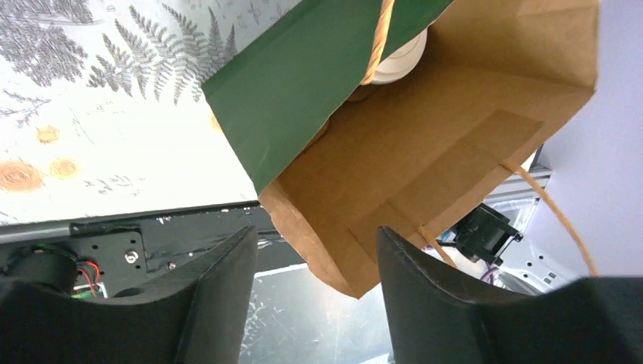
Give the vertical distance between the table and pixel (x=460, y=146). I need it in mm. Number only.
227
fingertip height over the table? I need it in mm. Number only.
283
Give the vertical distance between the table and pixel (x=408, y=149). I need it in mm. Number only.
191
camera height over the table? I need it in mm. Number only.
396
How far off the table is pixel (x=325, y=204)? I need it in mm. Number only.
181
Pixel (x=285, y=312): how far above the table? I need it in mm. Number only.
0
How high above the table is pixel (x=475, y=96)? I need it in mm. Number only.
199
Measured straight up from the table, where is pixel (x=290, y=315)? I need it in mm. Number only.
0
